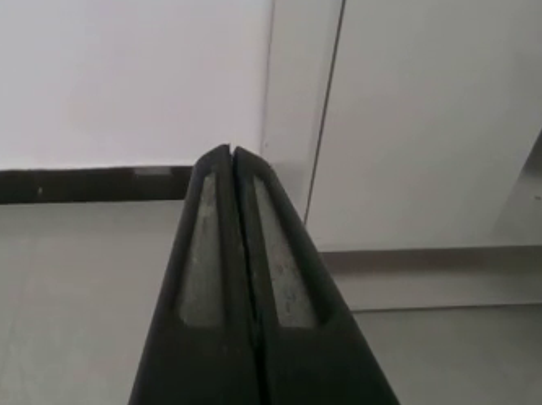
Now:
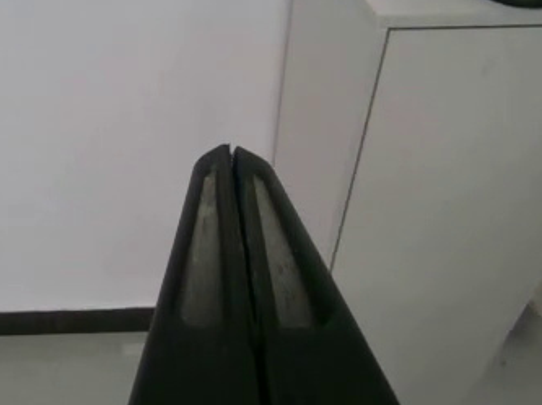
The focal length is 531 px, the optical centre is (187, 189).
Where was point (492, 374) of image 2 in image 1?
[526, 207]
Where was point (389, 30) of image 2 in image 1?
out of view
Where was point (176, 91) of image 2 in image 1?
out of view
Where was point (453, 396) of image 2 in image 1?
[486, 211]
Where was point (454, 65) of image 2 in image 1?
out of view
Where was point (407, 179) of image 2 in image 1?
out of view
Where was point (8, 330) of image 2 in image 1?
out of view
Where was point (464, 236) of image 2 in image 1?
out of view
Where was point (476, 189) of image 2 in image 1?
out of view
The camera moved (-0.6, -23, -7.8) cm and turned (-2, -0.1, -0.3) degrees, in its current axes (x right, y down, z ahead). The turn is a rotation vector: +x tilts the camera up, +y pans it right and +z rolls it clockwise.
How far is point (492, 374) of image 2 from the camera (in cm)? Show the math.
Same point in image 1: (526, 207)
Lens distortion: small
Without the rotation = (526, 207) rotated by (2, 0.1, 0.3) degrees = (527, 190)
Shift in y = 190 - 374 = -184 px
Pixels from centre = 190 - 189 = 1 px
Depth = (focal length * move down - pixels from centre * move ahead) / shift = (531 * (-23) - 1 * (-7.8)) / (-184) = (-12213 - (-7.8)) / (-184) = -12205.2 / (-184) = 66.3 cm
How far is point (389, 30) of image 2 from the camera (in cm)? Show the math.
Same point in image 1: out of view, so can't triangulate
Depth ≈ 30.0 cm
